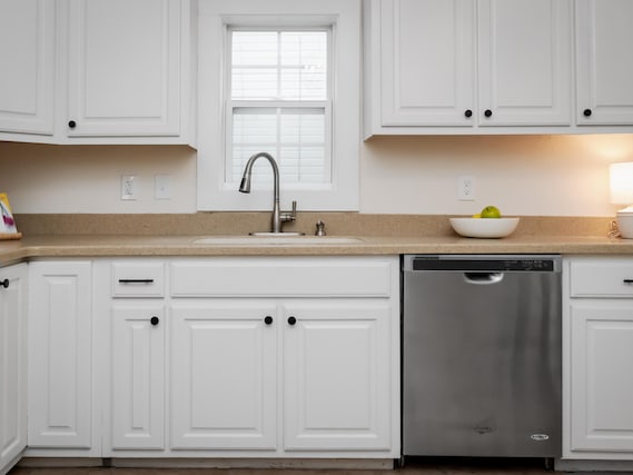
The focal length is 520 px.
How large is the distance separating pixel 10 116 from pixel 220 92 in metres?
0.93

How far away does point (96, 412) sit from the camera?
1.95 metres

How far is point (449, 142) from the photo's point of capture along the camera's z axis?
8.49 feet

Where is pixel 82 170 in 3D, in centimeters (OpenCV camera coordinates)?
(-117, -33, 257)

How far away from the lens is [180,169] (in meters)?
2.58

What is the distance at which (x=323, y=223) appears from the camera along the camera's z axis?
2.56 meters

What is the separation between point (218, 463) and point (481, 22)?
214cm

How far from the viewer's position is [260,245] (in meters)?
2.10

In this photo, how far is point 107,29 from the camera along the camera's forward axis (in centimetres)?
224

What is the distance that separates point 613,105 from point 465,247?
0.99 metres

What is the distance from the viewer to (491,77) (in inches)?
88.3

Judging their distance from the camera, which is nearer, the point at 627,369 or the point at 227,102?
the point at 627,369

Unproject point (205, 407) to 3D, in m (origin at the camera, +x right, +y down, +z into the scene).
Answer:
(-0.42, 0.64, 1.95)

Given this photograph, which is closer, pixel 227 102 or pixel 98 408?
pixel 98 408

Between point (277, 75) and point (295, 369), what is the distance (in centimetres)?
150

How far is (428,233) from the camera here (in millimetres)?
2574

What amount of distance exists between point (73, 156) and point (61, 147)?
74 mm

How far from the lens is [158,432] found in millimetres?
1963

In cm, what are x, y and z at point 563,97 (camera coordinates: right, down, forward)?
(107, -61, 224)

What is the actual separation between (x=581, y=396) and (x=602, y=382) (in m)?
0.10

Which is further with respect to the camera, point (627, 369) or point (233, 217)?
point (233, 217)
